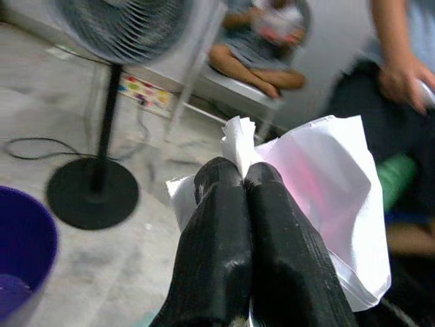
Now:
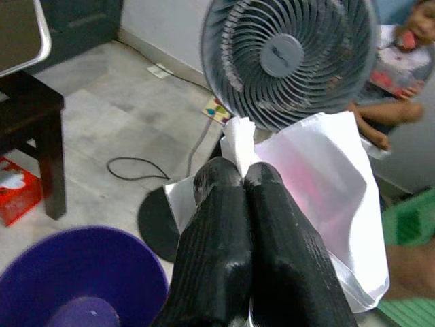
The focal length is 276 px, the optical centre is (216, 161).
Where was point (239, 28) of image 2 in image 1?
out of view
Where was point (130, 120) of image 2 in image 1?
[29, 102]
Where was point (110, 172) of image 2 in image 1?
[9, 153]
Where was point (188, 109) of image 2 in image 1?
[97, 87]
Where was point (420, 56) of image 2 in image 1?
[294, 13]
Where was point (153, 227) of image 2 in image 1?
[63, 200]
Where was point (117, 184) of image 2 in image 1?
[19, 165]
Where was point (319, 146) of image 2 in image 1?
moved
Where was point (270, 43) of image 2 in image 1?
out of view
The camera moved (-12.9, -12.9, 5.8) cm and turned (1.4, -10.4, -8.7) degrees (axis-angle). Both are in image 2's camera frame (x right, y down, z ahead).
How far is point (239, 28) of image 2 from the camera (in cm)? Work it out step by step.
Same point in image 1: out of view, so can't triangulate
Depth by eye ≈ 41.3 cm
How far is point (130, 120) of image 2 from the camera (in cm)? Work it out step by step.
Same point in image 1: (29, 102)
Lens distortion: small
Corrected for the turn = (29, 102) rotated by (-1.4, 10.4, 8.7) degrees = (104, 93)
Disparity in y = 93 − 120 = -27 px
Pixels from centre = 93 − 161 = -68 px
Depth = (focal length × move down − pixels from centre × move ahead) ÷ disparity = (276 × (-12.9) − (-68) × 5.8) ÷ (-27) = (-3560.4 − (-394.4)) ÷ (-27) = -3166 ÷ (-27) = 117.3 cm
